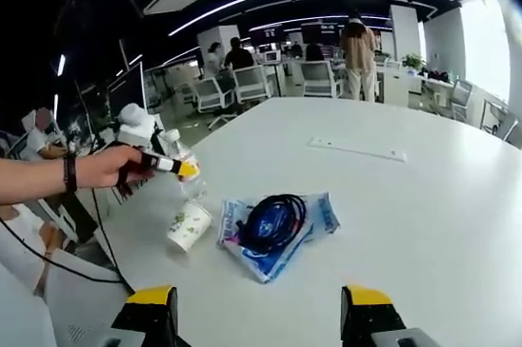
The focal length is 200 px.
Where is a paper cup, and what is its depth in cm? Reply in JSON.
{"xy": [191, 221], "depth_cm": 34.2}
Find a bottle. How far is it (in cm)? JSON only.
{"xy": [191, 183], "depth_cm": 43.8}
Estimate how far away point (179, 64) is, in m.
4.518
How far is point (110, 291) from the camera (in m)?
0.284
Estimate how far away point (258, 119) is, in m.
0.853
